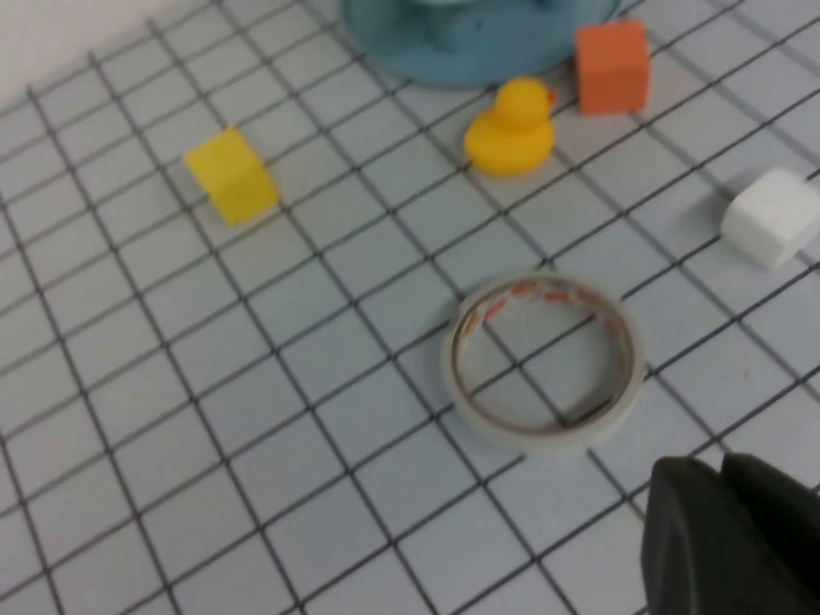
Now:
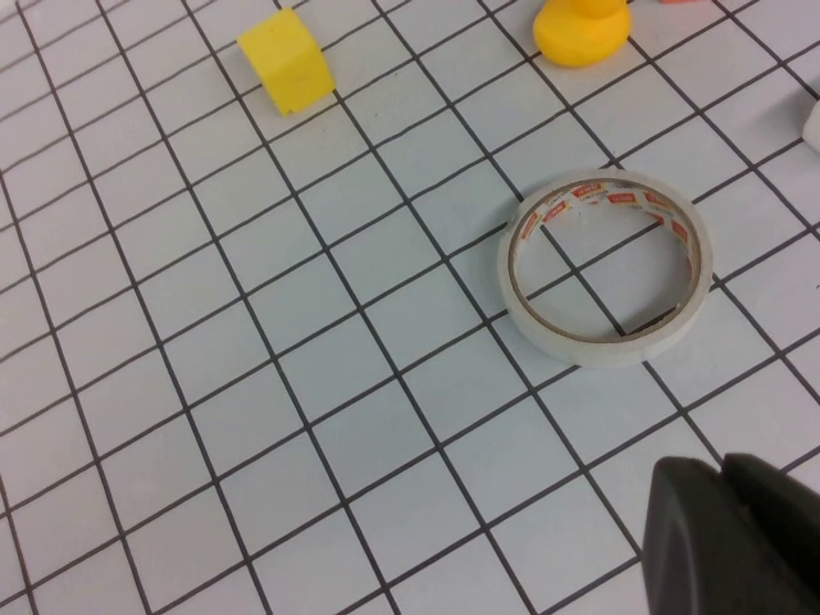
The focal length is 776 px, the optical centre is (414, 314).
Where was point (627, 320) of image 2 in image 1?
[568, 411]
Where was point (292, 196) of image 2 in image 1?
[241, 301]
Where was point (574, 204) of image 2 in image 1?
[512, 301]
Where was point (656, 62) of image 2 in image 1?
[580, 169]
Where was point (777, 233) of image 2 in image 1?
[703, 324]
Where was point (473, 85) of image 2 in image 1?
[410, 193]
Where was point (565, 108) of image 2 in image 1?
[498, 213]
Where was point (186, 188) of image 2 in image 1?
[135, 296]
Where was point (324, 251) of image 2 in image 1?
[273, 353]
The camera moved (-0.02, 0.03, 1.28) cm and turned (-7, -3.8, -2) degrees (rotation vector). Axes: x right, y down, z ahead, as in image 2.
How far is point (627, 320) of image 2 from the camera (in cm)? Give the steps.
Same point in image 1: (568, 411)
Lens distortion: small
With the camera's turn undone = (568, 411) rotated by (7, 3.8, 2) degrees = (619, 323)
Disparity in x = 619 - 627 = -8 px, too small to triangulate
Estimated depth: about 34.6 cm
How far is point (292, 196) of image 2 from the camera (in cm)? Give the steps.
Same point in image 1: (241, 301)
Lens distortion: small
With the camera's turn undone = (241, 301) rotated by (7, 3.8, 2) degrees = (295, 201)
Disparity in y = 201 - 196 = 5 px, too small to triangulate
Estimated depth: about 41.1 cm
